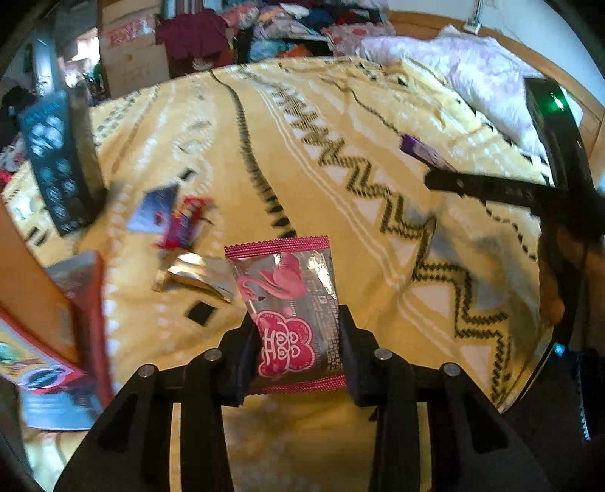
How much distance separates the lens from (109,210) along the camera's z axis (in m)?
0.21

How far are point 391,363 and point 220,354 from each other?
0.06m

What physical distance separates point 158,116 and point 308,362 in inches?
24.31

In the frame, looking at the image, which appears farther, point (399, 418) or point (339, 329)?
point (339, 329)

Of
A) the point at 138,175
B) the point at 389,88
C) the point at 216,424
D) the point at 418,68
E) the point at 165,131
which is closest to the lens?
the point at 216,424

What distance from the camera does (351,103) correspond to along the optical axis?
1.634ft

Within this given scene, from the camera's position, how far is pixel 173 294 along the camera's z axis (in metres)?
0.17

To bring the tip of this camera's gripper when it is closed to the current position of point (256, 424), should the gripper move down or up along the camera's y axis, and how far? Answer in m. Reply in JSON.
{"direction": "down", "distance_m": 0.074}

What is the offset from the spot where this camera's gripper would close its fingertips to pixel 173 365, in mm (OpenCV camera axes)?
(-92, 47, 5)

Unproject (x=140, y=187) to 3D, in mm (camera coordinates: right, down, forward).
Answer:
(-214, -86, 247)

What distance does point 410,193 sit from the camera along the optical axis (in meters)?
0.28

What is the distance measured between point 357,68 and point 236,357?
993 millimetres

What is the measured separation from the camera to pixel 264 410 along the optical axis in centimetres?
12.3

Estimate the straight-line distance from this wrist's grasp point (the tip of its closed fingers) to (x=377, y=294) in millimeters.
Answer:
85

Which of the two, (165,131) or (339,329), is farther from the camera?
(165,131)

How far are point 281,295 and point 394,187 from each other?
0.24 meters

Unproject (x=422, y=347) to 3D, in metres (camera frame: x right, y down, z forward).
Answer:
(0.093, 0.074, 0.151)

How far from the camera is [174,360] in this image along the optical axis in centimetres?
13.8

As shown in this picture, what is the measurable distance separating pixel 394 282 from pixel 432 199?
0.16 m

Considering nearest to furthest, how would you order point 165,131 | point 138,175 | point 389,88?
point 138,175 → point 165,131 → point 389,88

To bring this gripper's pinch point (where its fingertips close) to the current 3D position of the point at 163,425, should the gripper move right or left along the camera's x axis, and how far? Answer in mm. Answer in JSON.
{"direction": "left", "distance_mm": 44}

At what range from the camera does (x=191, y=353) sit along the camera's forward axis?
0.14m

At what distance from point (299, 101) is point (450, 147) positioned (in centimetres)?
37.0

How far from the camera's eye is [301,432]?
0.374 feet

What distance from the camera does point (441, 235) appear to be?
23.3 centimetres

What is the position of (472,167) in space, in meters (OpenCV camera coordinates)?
(0.337, -0.168, 0.343)

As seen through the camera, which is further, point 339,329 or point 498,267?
point 498,267
